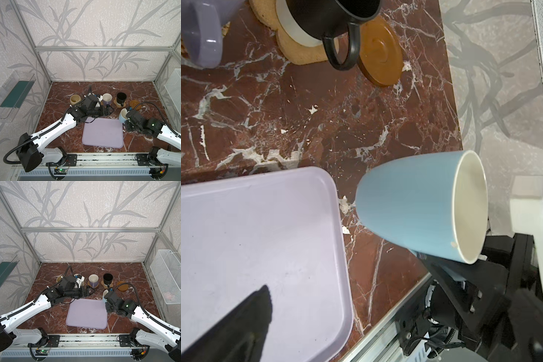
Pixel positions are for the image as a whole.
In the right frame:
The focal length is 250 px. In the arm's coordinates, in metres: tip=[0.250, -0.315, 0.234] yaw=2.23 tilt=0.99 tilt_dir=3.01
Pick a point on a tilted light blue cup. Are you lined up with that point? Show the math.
Tilted light blue cup: at (409, 202)
Spot straight below the gripper: (220, 246)
Error right in the image ≈ 0.083 m
Error up in the image ≈ 0.037 m
Image right, in the arm's axes = (cos(yaw), sin(yaw)) = (cos(2.23), sin(2.23)) = (-0.612, 0.790)
Image up, in the arm's axes = (-sin(yaw), cos(yaw)) = (-0.790, -0.612)
Move = error right · image right + error up · image up = 0.083 · (-0.612, 0.790) + 0.037 · (-0.790, -0.612) = (-0.080, 0.043) m
Goal = tip + move = (0.250, -0.315) + (-0.080, 0.043) = (0.170, -0.272) m
Distance to move = √((-0.080)² + 0.043²) = 0.091 m
Lined up (within 0.02 m)? 0.091 ≥ 0.02, so no
